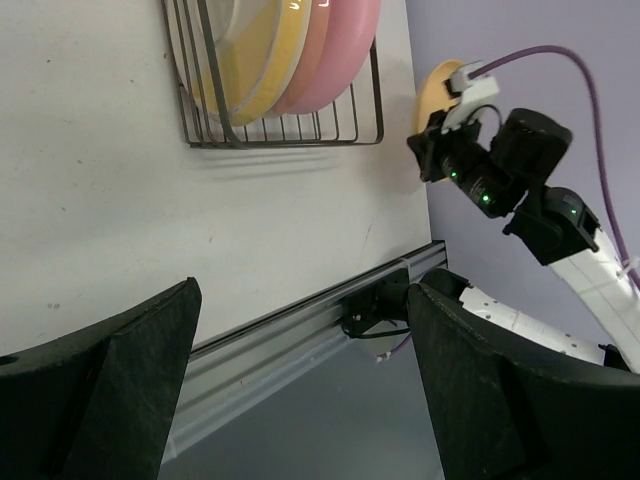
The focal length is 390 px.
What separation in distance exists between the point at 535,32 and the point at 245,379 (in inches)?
30.00

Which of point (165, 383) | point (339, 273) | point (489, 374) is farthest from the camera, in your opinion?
point (339, 273)

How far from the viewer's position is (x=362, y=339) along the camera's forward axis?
66.1cm

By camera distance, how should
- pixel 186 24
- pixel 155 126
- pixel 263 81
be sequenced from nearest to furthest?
1. pixel 263 81
2. pixel 186 24
3. pixel 155 126

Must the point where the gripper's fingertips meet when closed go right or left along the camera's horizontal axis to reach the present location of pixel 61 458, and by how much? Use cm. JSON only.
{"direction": "left", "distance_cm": 4.2}

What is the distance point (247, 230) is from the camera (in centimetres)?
48.7

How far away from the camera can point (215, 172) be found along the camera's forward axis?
0.454m

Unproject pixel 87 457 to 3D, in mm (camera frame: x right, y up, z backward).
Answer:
(-47, -44, -79)

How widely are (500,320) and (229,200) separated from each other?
1.296 ft

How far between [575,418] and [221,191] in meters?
0.442

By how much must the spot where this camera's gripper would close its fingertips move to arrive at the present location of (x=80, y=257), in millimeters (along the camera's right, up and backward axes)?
(-208, 4, -200)

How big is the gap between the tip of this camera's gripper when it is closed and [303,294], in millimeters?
418

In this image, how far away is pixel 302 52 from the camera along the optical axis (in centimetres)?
30.5

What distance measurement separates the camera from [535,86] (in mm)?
717

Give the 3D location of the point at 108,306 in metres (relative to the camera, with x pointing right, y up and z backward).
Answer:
(-0.198, -0.060, -0.366)

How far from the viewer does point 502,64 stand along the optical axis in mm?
731

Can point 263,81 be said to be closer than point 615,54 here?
Yes

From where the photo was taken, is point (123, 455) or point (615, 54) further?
point (615, 54)

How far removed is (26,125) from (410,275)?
2.127 ft

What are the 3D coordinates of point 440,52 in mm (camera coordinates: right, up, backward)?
(255, 398, -813)

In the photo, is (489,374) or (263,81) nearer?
(489,374)

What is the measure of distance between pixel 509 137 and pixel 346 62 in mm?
198

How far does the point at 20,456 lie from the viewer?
0.064 metres

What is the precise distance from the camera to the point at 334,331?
610mm

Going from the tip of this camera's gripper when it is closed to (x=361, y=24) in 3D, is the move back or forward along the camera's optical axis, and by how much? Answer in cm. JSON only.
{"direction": "forward", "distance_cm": 19.0}

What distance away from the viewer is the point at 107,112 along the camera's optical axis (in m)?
0.366

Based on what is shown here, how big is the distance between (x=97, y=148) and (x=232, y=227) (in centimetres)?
16.6
